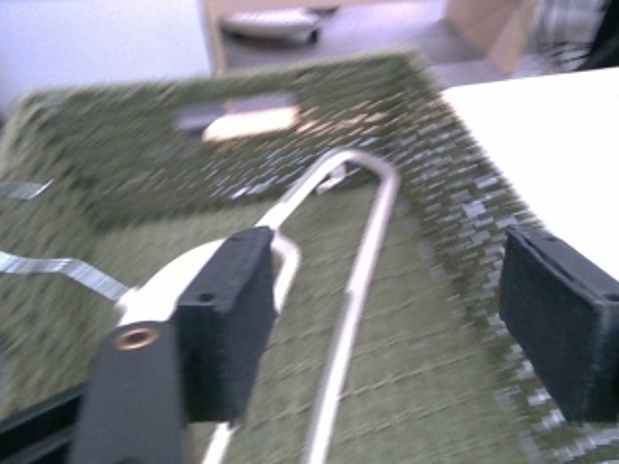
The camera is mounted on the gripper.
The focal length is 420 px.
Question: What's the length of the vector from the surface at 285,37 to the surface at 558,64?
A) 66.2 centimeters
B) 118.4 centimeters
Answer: B

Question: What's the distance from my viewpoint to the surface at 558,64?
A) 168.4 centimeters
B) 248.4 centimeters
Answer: A

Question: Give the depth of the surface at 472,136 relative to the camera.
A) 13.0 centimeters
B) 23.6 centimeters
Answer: B

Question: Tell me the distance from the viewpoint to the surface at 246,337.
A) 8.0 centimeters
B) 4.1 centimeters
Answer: A

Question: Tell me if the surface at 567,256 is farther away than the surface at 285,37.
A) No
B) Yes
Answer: A

